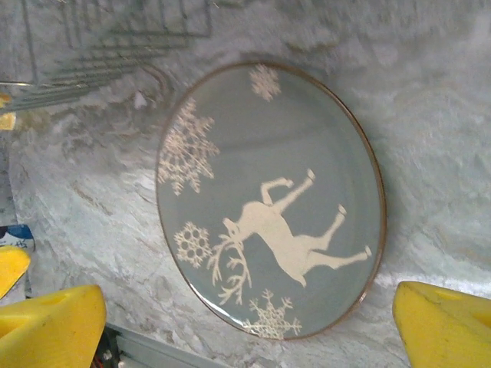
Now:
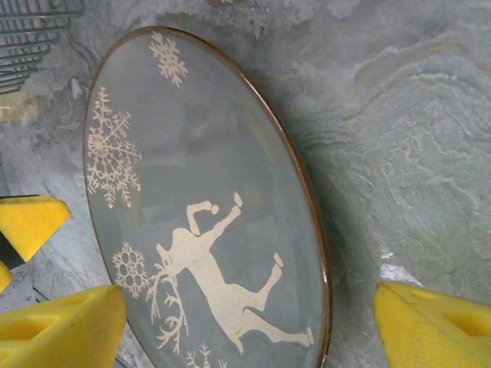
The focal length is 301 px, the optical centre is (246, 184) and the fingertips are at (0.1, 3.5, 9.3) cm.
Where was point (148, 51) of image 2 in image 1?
[248, 77]
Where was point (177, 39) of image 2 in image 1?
[279, 70]
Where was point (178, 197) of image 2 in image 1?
[252, 178]
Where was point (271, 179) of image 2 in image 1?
[342, 156]
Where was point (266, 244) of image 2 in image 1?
[332, 200]
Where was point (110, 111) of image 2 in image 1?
[194, 117]
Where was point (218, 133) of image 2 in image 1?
[297, 130]
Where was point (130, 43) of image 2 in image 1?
[232, 71]
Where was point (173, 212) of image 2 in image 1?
[246, 190]
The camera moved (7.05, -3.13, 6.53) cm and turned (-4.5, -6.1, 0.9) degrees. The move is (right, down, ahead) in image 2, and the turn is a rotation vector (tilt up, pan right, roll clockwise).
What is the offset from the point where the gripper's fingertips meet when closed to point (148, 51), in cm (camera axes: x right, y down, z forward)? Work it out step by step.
In image 1: (248, 77)
Lens distortion: small
Corrected for the turn = (248, 77) rotated by (4.5, 6.1, -0.9) degrees = (279, 48)
Disparity in x = 279 - 148 = 131 px
Pixels from centre = 279 - 246 = 33 px
Depth = (focal length * move right - pixels from centre * move ahead) / disparity = (301 * 7.05 - 33 * 6.53) / 131 = (2122.05 - 215.49) / 131 = 1906.56 / 131 = 14.6 cm
Right of the camera = (x - centre x) * depth / focal length = (148 - 246) * 14.6 / 301 = -4.8 cm
Down from the camera = (y - centre y) * depth / focal length = (51 - 184) * 14.6 / 301 = -6.5 cm
From the fingertips = (right, down, depth) - fingertips = (-4.8, -6.5, 14.6) - (0.1, 3.5, 9.3) = (-4.9, -10.0, 5.3) cm
Between the fingers? no
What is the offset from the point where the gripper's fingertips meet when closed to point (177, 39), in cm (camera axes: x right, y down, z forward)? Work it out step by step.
In image 1: (279, 70)
Lens distortion: small
Corrected for the turn = (279, 70) rotated by (4.5, 6.1, -0.9) degrees = (312, 39)
Disparity in x = 312 - 177 = 135 px
Pixels from centre = 312 - 246 = 66 px
Depth = (focal length * move right - pixels from centre * move ahead) / disparity = (301 * 7.05 - 66 * 6.53) / 135 = (2122.05 - 430.98) / 135 = 1691.07 / 135 = 12.5 cm
Right of the camera = (x - centre x) * depth / focal length = (177 - 246) * 12.5 / 301 = -2.9 cm
Down from the camera = (y - centre y) * depth / focal length = (39 - 184) * 12.5 / 301 = -6.0 cm
From the fingertips = (right, down, depth) - fingertips = (-2.9, -6.0, 12.5) - (0.1, 3.5, 9.3) = (-3.0, -9.5, 3.2) cm
Between the fingers? no
